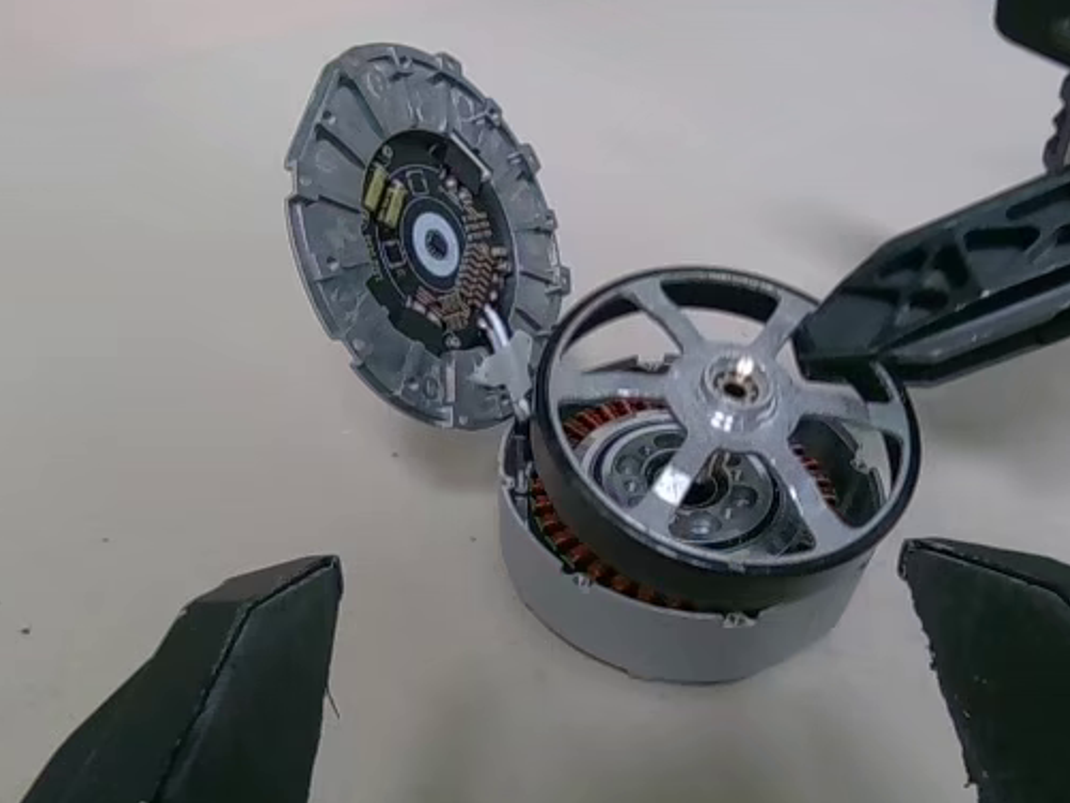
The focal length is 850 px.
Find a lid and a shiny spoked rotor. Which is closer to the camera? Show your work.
Lid: at (421, 216), depth ~ 18.6 cm
Shiny spoked rotor: at (763, 475), depth ~ 16.6 cm
Comparison: 16.6 < 18.6
Answer: shiny spoked rotor
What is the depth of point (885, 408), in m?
0.16
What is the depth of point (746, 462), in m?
0.17
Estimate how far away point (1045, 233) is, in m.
0.17
